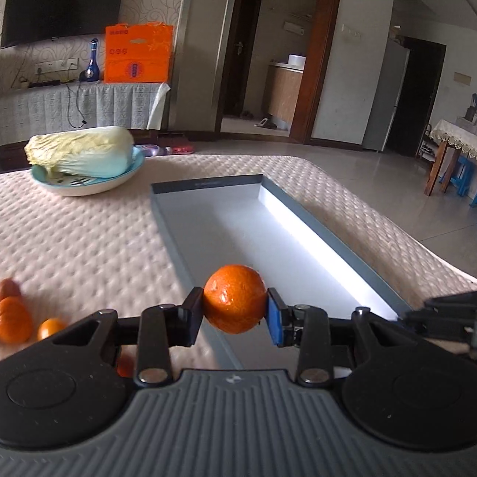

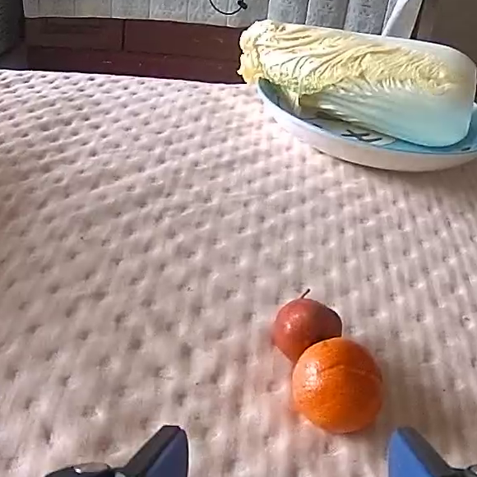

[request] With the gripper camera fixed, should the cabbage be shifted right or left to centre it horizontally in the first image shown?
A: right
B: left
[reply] A
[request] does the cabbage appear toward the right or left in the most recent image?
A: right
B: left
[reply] A
